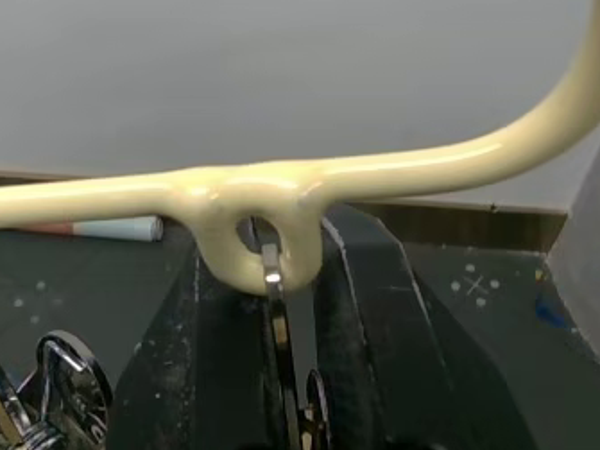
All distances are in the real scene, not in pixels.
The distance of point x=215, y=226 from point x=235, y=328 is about 1.1 centimeters.
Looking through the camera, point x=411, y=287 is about 7.7 centimeters away.
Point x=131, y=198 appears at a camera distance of 7.3 centimeters.
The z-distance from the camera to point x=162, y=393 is 6.6 centimeters.
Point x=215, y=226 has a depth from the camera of 7.4 centimeters.
